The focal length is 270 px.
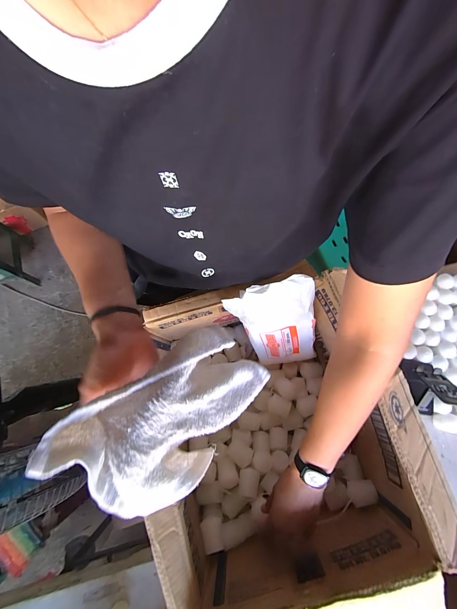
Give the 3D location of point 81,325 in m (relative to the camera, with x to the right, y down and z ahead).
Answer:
(-0.866, 0.122, 1.572)

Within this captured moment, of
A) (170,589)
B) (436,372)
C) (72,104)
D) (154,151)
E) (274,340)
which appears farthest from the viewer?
(436,372)

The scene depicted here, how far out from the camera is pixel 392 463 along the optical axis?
416 millimetres

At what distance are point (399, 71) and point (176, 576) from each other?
536 millimetres

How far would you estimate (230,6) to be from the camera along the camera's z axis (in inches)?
4.93

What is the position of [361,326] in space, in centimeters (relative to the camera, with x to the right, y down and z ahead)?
(13.2, 2.2, 26.7)

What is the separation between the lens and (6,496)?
44.6 centimetres

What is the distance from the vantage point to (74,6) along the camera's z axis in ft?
0.445

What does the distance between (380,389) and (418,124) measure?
246 millimetres

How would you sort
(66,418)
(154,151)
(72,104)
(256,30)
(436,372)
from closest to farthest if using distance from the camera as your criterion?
1. (256,30)
2. (72,104)
3. (154,151)
4. (66,418)
5. (436,372)

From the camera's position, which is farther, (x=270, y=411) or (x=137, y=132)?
(x=270, y=411)

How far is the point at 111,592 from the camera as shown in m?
0.574

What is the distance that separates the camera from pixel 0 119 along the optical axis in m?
0.188

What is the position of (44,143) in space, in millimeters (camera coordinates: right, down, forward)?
(-137, -120, 199)

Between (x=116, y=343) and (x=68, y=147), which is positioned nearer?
(x=68, y=147)

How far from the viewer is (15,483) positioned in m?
0.462

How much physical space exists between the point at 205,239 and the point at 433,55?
0.207 metres

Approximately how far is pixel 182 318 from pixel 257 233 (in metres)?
0.240

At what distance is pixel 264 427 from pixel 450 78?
58.9cm

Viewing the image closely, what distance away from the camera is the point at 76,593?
1.876ft

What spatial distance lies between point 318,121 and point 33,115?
0.188 meters

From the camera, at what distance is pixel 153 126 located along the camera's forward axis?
6.95 inches

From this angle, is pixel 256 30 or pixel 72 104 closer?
pixel 256 30
